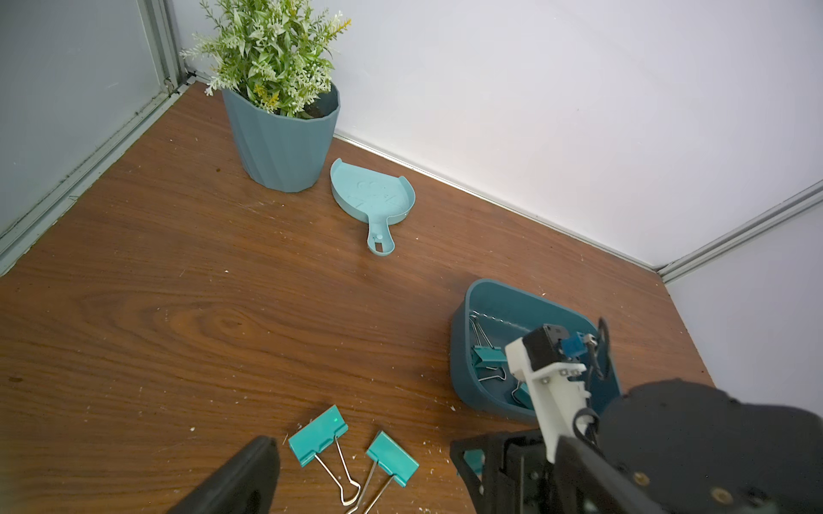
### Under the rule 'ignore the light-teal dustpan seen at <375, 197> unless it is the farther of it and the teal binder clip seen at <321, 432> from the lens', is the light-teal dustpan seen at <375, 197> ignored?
no

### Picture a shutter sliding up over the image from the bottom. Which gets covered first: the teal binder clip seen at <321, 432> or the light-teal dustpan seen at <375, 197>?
the teal binder clip

